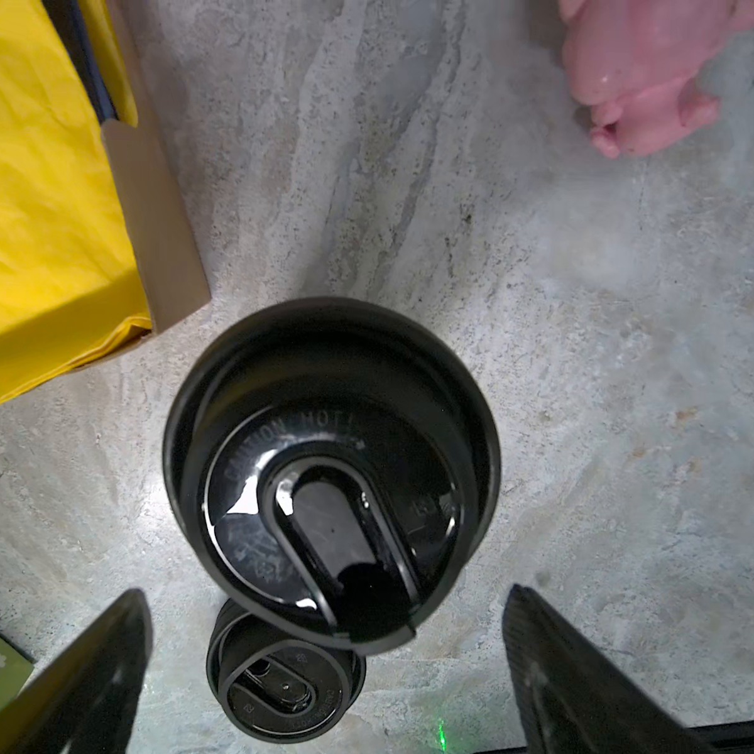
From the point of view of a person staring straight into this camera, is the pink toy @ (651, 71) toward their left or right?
left
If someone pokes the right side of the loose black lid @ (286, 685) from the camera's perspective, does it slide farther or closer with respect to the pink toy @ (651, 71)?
farther
